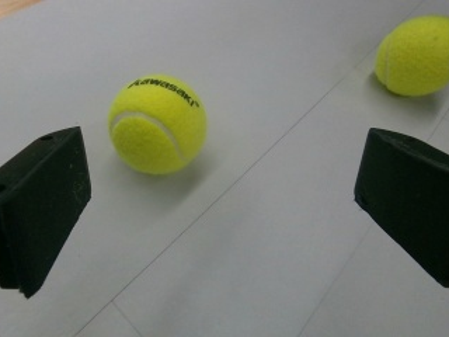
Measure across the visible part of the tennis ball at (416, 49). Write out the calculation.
Real size ~ 6.3 cm
Edge pixels: (395, 28), (448, 82)
Apparent size = sqrt((448 - 395)**2 + (82 - 28)**2) = 76 px
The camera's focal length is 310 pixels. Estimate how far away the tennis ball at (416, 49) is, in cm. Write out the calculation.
Distance from the camera = focal length * real size / apparent size = 310 * 6.3 / 76 = 25.7 cm
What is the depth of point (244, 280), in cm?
18.8
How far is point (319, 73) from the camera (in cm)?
29.8
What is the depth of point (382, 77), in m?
0.278
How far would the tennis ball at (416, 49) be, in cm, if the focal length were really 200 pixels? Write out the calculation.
Distance from the camera = focal length * real size / apparent size = 200 * 6.3 / 76 = 16.6 cm
